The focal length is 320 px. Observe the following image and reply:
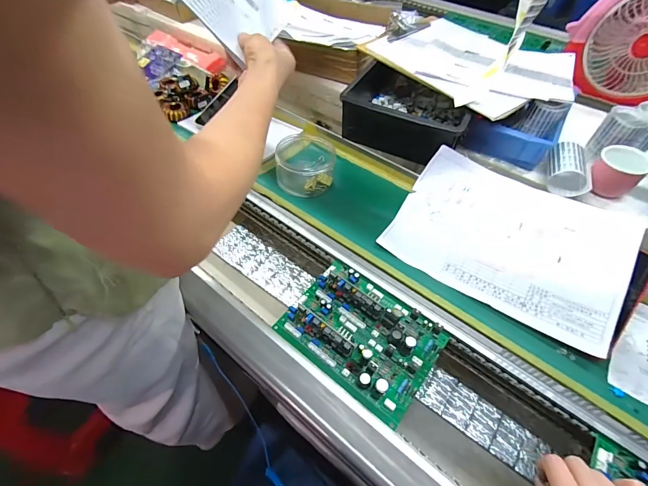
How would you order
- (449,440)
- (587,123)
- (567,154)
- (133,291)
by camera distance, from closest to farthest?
(133,291) < (449,440) < (567,154) < (587,123)

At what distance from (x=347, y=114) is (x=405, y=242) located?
0.776 ft

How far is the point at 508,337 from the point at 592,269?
146mm

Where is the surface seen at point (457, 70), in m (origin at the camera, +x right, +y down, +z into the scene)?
(0.219, -0.283, 0.529)

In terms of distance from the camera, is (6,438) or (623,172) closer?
(623,172)

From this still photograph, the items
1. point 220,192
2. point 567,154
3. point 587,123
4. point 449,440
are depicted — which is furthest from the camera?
point 587,123

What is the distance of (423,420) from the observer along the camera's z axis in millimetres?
430

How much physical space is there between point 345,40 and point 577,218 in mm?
533

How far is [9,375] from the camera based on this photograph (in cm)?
29.8

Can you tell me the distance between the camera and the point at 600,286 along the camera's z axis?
1.313 ft

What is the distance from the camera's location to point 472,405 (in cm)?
44.4

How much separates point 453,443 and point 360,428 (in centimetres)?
17.3

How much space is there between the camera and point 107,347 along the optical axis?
0.327 m

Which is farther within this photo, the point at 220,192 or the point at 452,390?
the point at 452,390

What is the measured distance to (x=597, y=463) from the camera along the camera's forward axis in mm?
324

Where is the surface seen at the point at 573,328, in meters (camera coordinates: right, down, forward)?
(0.297, 0.102, 0.384)

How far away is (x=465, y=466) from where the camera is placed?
1.325 ft

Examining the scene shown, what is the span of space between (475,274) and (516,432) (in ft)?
0.697

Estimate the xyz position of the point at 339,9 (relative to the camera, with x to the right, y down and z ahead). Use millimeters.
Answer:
(40, -603, 837)

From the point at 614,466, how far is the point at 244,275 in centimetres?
51.2

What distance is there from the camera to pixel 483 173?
503mm

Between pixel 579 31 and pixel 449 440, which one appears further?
pixel 579 31

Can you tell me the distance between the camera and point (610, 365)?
376mm
